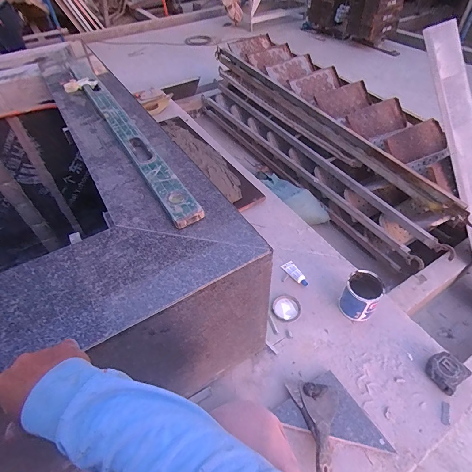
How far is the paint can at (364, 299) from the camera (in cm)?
88.9
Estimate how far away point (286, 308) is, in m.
0.940
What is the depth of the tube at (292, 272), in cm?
101.7
